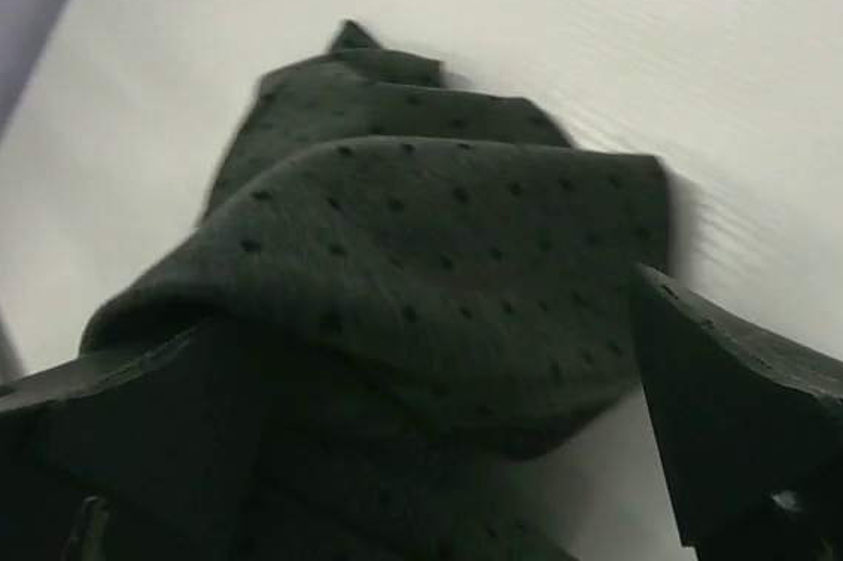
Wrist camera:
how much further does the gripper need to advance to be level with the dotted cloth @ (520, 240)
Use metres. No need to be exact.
about 0.03 m
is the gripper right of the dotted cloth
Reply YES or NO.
NO
